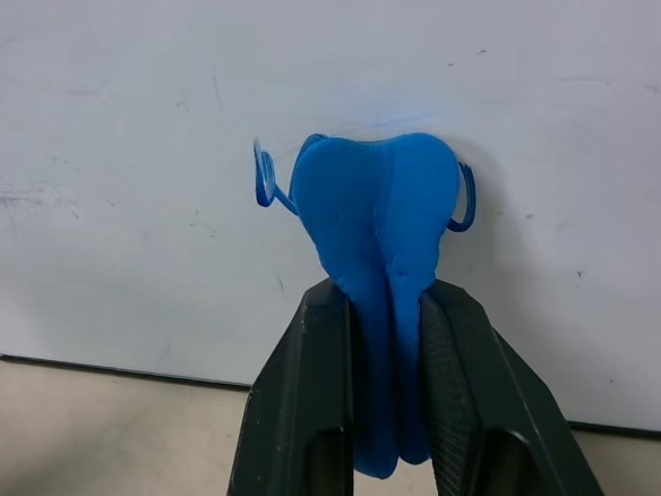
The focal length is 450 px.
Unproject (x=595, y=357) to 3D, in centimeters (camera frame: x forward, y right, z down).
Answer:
(12.0, 7.2, 3.0)

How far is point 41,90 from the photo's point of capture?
111 millimetres

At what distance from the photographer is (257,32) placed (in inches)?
3.73

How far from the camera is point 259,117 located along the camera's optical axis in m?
0.10

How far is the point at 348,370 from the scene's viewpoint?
0.07 metres

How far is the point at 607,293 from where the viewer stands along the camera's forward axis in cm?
11.0

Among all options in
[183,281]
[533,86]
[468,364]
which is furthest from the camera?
[183,281]

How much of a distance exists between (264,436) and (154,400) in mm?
119

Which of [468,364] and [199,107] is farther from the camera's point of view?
[199,107]

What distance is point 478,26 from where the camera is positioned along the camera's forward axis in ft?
0.29

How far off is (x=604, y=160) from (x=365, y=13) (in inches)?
2.35

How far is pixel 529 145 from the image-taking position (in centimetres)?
9.7

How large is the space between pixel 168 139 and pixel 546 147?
0.09 m

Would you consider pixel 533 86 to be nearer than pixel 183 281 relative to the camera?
Yes

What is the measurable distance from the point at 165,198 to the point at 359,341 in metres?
0.07

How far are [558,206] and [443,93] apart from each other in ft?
0.12

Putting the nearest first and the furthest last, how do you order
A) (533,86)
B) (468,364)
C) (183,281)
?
(468,364), (533,86), (183,281)

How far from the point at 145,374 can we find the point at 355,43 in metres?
0.14

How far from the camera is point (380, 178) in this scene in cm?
8.8

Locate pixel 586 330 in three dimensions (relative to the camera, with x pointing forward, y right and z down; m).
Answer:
(0.117, 0.067, 0.022)

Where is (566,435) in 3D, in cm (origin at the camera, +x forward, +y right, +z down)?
(6.1, 3.2, 2.6)

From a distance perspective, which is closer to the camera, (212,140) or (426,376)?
(426,376)

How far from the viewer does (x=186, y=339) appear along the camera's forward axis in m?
0.15
